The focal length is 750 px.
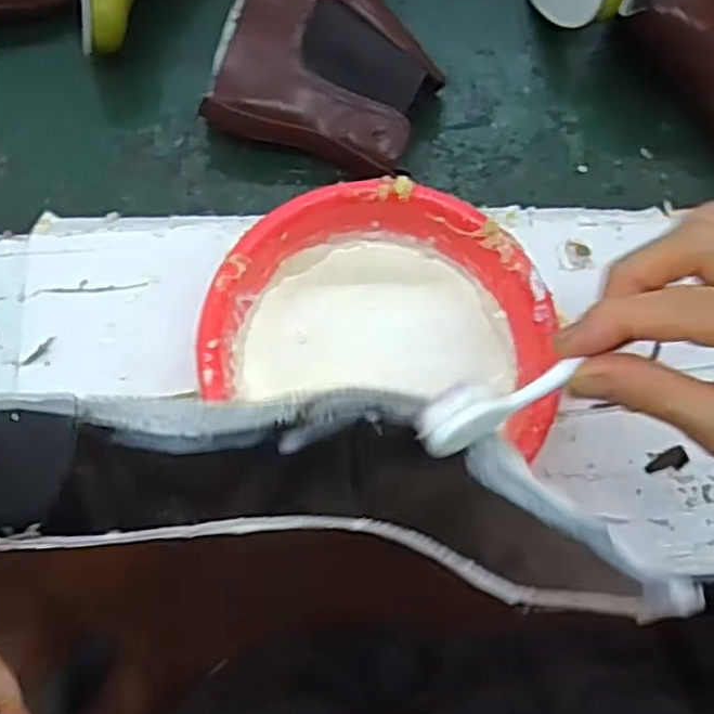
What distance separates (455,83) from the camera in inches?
23.00

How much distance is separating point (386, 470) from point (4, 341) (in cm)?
29.8

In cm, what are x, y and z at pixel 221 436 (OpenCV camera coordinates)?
(-3.9, 2.3, 21.7)

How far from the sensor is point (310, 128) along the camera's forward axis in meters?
0.522

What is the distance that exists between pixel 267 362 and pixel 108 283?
125mm

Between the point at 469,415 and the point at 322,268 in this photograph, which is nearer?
the point at 469,415

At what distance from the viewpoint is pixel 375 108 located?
0.521 meters

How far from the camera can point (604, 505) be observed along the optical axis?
0.460m

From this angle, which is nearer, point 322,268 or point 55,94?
point 322,268

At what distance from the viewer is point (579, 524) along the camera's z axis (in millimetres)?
276

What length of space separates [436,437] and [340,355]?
0.639 ft

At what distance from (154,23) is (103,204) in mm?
164

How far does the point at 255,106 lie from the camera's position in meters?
0.517

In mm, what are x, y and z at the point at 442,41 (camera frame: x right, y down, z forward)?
(68, -254, 595)

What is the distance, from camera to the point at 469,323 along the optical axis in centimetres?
45.4

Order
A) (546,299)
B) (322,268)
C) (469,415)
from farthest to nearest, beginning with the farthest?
(322,268) → (546,299) → (469,415)

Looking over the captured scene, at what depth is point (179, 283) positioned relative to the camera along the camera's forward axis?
1.579 feet

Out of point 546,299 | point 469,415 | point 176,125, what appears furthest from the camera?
point 176,125

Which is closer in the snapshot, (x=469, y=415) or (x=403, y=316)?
(x=469, y=415)

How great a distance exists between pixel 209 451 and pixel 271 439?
1.8cm

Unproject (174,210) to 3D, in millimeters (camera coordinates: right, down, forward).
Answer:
(-132, -106, 535)

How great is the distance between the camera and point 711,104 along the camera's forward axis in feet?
1.809

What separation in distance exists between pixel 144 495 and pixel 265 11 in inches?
15.81
